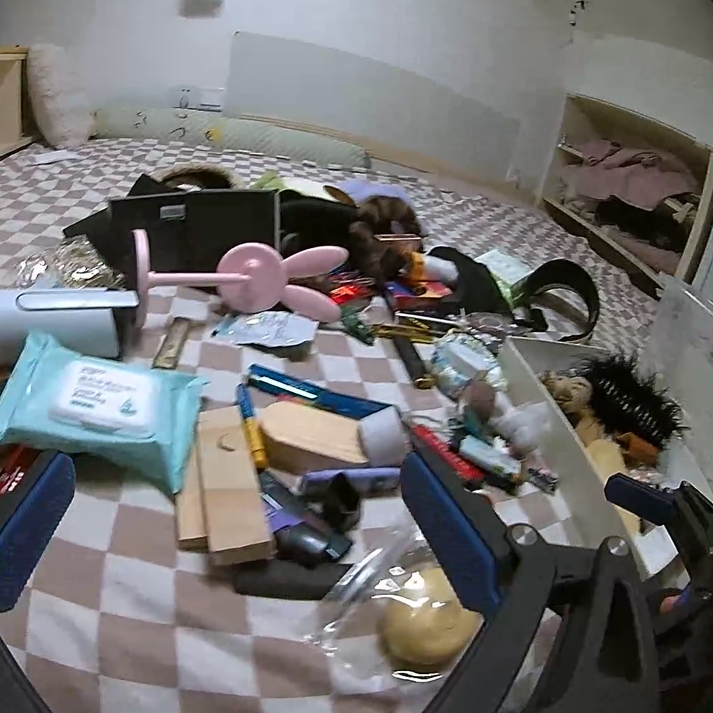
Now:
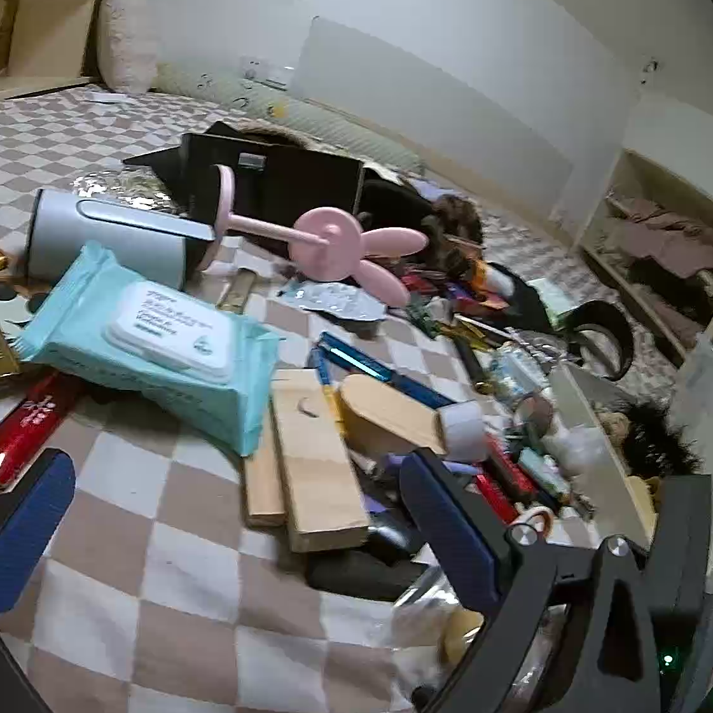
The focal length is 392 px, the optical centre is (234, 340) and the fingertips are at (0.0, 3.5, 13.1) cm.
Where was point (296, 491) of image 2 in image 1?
[211, 518]
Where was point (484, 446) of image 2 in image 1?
[403, 448]
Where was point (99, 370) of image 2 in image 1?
[50, 442]
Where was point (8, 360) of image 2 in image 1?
out of view
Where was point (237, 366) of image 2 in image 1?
[160, 418]
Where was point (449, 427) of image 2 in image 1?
[369, 436]
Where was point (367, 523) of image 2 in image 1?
[271, 538]
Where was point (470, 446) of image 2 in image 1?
[390, 450]
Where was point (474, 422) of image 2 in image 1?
[393, 427]
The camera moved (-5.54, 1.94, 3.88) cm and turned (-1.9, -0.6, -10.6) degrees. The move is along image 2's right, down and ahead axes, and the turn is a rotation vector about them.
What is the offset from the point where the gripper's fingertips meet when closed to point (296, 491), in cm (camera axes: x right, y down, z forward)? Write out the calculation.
In image 1: (211, 518)
Lens distortion: too large to triangulate
Depth by eye ≈ 16.3 cm
Right of the camera ≈ 2.7 cm
Down from the camera ≈ 6.7 cm
From the fingertips = (right, down, depth) − fingertips = (2.7, 6.7, 16.3) − (0.0, 3.5, 13.1) = (2.7, 3.2, 3.2) cm
Would the fingertips close on that exact spot? no
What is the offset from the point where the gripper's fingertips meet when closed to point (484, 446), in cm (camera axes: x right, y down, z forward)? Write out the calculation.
In image 1: (403, 448)
Lens distortion: too large to triangulate
Depth by eye ≈ 20.9 cm
Right of the camera ≈ 16.1 cm
Down from the camera ≈ 6.8 cm
From the fingertips = (right, down, depth) − fingertips = (16.1, 6.8, 20.9) − (0.0, 3.5, 13.1) = (16.1, 3.3, 7.8) cm
Would the fingertips close on that exact spot? no
